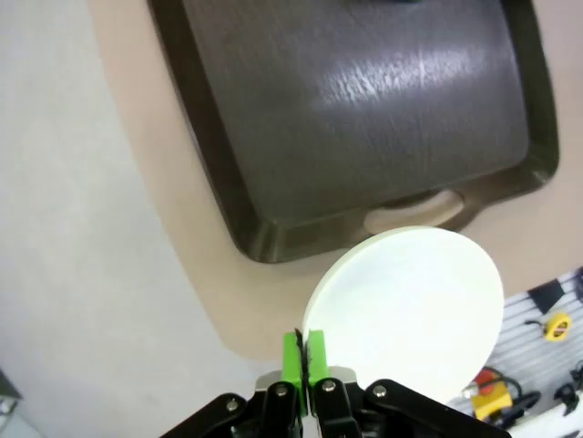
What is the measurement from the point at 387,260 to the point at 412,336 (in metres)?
0.057

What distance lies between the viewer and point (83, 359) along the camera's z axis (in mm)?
954

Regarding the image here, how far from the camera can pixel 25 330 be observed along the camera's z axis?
0.932 m

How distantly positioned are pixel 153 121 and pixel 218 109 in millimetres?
58

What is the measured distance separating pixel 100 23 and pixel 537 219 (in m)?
0.441

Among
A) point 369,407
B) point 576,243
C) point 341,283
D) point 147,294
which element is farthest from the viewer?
point 147,294

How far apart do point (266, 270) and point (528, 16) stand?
316 mm

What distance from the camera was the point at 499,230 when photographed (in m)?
0.268

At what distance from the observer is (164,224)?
0.280 m

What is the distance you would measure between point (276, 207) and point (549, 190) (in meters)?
0.263

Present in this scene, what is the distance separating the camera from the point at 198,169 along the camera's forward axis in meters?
0.260

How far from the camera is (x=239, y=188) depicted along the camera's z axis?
25.7 cm

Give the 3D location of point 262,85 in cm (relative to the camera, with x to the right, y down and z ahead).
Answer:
(-2.1, -10.2, 22.9)

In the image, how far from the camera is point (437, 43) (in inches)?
8.19

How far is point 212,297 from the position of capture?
12.08 inches

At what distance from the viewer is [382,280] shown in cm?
16.6

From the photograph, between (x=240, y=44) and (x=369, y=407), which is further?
(x=240, y=44)

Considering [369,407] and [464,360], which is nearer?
[369,407]

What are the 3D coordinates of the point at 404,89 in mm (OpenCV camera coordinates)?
(85, -100, 225)

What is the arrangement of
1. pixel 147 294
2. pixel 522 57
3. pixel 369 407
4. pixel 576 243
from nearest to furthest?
pixel 369 407 < pixel 522 57 < pixel 576 243 < pixel 147 294

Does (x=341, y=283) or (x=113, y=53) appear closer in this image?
(x=341, y=283)

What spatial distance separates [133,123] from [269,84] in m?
0.119

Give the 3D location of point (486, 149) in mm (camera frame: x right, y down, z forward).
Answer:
(163, -62, 238)
